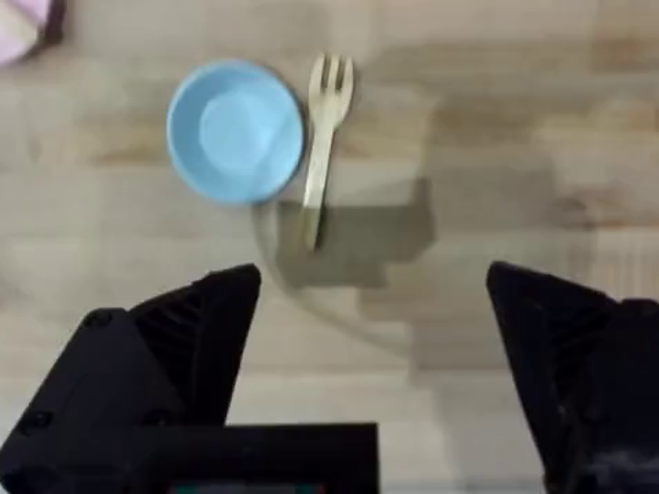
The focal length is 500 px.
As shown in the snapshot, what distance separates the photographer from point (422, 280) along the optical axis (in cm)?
31.1

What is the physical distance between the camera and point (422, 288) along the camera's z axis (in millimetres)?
312

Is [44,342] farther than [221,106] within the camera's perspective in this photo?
Yes

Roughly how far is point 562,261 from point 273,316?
0.604 ft

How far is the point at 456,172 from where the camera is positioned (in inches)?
11.66

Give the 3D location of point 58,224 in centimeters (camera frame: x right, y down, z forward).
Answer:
(-16.7, -1.4, 32.6)

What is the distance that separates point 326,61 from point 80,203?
0.17 m

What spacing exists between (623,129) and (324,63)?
180 mm

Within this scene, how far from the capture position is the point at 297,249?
0.32 metres

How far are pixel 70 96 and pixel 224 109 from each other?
93 millimetres

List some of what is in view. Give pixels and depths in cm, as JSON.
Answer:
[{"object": "fork", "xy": [323, 144], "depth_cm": 29.5}, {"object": "blue plate", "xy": [234, 133], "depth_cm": 29.8}]

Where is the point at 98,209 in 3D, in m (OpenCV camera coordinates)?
(-0.142, -0.023, 0.321)

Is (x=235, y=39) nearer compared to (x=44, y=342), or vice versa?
(x=235, y=39)

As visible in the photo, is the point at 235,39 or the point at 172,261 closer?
the point at 235,39

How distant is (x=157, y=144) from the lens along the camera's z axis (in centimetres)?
31.0

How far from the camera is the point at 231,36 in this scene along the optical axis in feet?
0.96

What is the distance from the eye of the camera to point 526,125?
11.29 inches

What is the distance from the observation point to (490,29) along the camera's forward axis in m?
0.28
